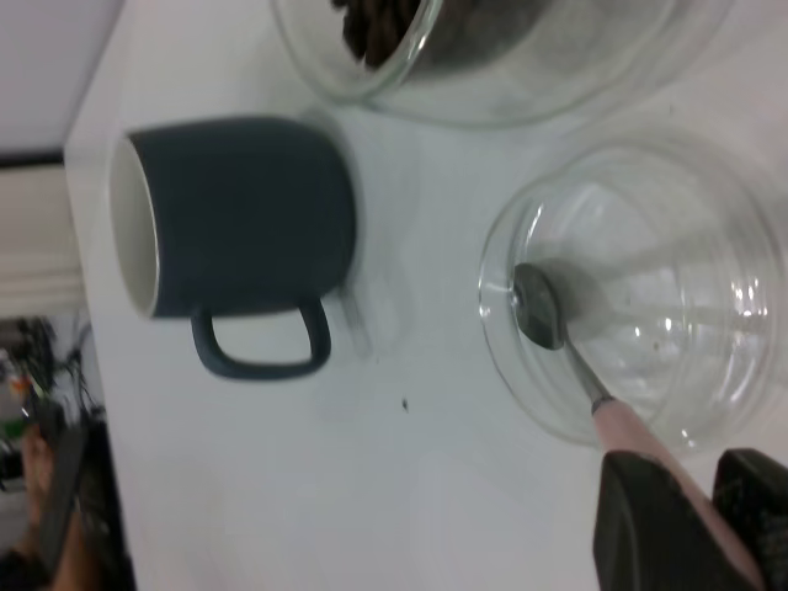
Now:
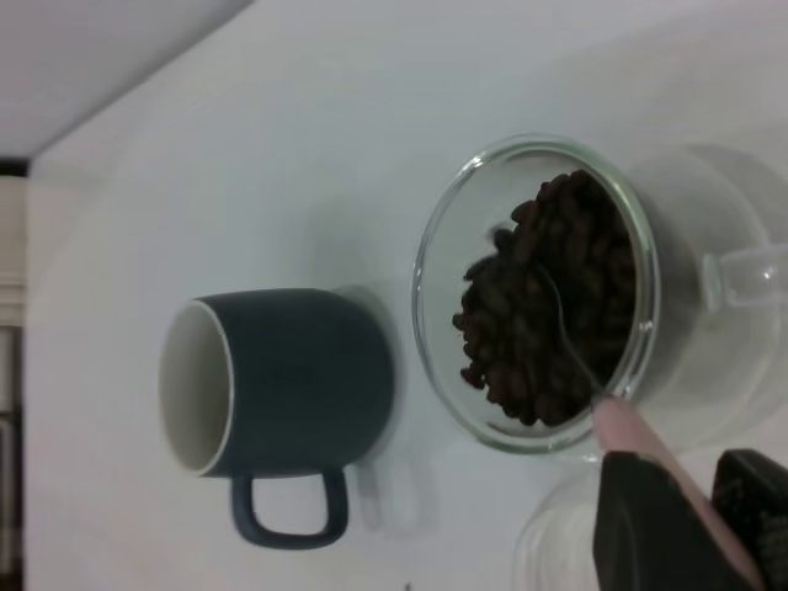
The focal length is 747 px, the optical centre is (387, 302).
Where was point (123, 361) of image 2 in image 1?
hidden
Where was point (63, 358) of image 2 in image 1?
[122, 321]
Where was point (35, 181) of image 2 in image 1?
[69, 166]
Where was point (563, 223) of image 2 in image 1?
out of view
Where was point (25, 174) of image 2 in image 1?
[62, 161]
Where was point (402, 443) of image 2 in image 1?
[371, 256]
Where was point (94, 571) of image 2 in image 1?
[182, 512]
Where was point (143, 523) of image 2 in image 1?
[204, 447]
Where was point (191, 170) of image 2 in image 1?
[165, 78]
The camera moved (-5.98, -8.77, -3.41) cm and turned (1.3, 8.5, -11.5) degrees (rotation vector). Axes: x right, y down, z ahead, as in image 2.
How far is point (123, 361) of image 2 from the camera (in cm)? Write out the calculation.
Match in image 1: hidden, so can't triangulate
Depth by eye ~ 64.5 cm
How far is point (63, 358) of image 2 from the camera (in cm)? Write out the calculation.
Match in image 1: (122, 321)
Lens distortion: small
Without the rotation = (122, 321) rotated by (-1.3, -8.5, 11.5) degrees = (-10, 271)
Disparity in y = 271 - 358 = -87 px
Pixels from centre = 271 - 302 = -31 px
Depth = (focal length * move down - pixels from centre * move ahead) / disparity = (747 * (-8.77) - (-31) * (-3.41)) / (-87) = (-6551.19 - 105.71) / (-87) = -6656.9 / (-87) = 76.5 cm
